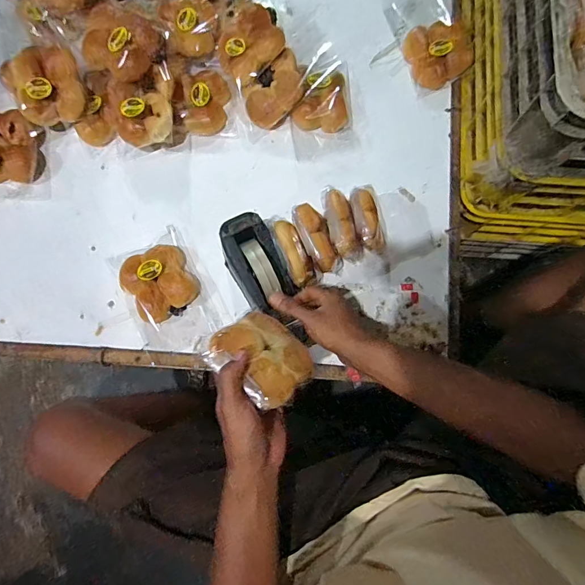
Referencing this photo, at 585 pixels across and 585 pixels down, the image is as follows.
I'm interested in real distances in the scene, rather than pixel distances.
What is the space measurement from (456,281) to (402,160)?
234 millimetres

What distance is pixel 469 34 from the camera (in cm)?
71.1

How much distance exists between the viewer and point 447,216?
26.49 inches

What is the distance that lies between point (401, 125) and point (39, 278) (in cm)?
68.5

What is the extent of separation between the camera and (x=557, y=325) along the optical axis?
0.510 metres

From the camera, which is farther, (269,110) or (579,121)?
(269,110)

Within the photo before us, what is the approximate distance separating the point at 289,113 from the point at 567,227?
546mm

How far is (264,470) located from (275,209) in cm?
44.9

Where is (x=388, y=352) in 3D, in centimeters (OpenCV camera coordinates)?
(11.3, 7.1, 45.0)

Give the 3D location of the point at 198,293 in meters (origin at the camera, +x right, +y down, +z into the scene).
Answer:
(-0.157, 0.002, 0.656)

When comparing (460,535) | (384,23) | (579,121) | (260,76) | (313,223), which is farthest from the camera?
(384,23)

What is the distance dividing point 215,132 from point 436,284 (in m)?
0.471

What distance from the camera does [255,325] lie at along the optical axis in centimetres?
44.3

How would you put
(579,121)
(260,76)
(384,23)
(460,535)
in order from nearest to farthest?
1. (460,535)
2. (579,121)
3. (260,76)
4. (384,23)

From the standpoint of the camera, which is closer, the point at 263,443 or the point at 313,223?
the point at 263,443

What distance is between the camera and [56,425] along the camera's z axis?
46.4cm

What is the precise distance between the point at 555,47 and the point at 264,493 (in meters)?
0.572

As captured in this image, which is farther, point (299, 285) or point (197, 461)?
point (299, 285)

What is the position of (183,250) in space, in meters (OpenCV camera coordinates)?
(-0.186, -0.071, 0.672)

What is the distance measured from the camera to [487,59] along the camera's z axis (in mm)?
622

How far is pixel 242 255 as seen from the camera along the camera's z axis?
0.566 meters

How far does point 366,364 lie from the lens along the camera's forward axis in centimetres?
46.2

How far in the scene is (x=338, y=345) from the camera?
47.1cm
